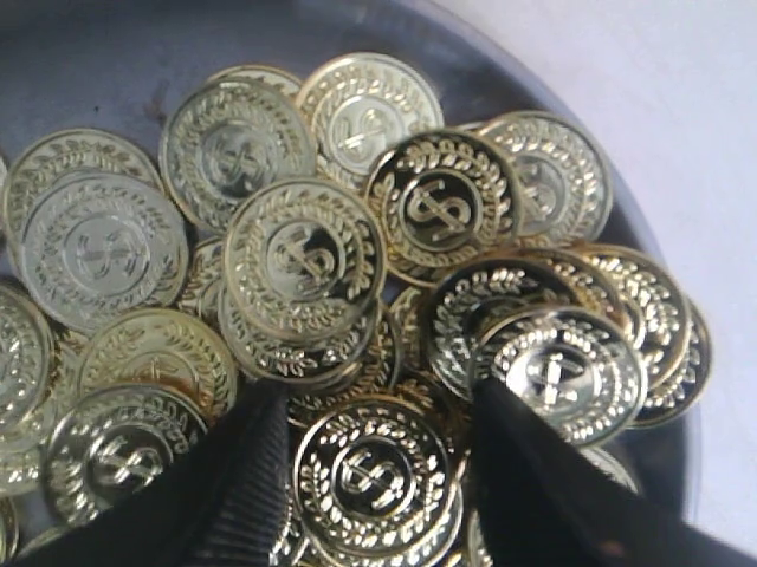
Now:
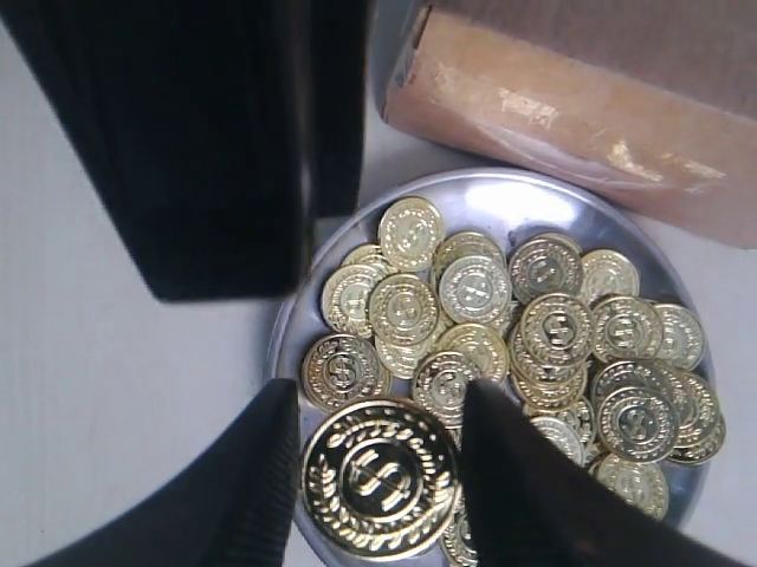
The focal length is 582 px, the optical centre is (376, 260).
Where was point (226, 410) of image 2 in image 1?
out of view
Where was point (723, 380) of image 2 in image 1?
[675, 222]
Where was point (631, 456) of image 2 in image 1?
hidden
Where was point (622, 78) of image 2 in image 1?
out of view
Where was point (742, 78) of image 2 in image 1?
out of view
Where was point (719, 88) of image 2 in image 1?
out of view
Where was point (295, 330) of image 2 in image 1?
out of view
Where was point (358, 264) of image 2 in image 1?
out of view
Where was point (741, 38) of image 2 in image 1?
out of view
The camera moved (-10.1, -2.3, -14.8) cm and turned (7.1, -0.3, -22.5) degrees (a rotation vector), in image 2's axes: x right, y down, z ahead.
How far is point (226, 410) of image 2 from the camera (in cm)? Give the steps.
In image 1: out of view, so can't triangulate
Depth by eye ≈ 26.3 cm
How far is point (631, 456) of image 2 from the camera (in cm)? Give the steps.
In image 1: hidden, so can't triangulate
Depth by eye ≈ 26.4 cm
